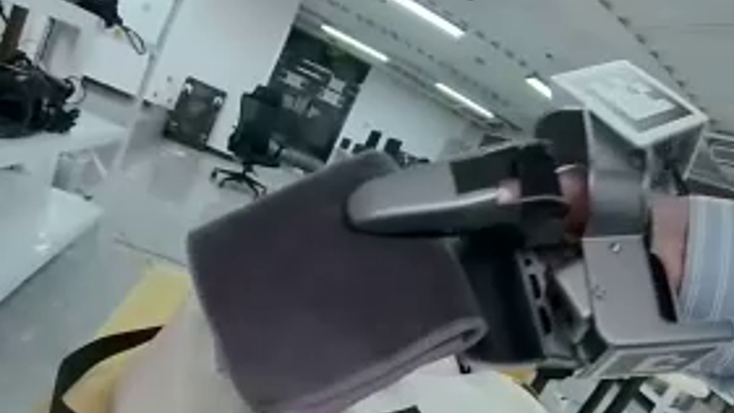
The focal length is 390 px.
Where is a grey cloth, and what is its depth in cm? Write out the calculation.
Location: (319, 314)
Edges: (218, 346), (433, 238)
Size in pixels = sqrt((433 - 218)^2 + (346 - 238)^2) = 241 px
True size: about 12.5 cm
Distance = focal length * true size / size in pixels = 390 * 12.5 / 241 = 20.2 cm
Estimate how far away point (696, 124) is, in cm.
15.9
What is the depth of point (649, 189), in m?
0.151
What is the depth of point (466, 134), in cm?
520.3
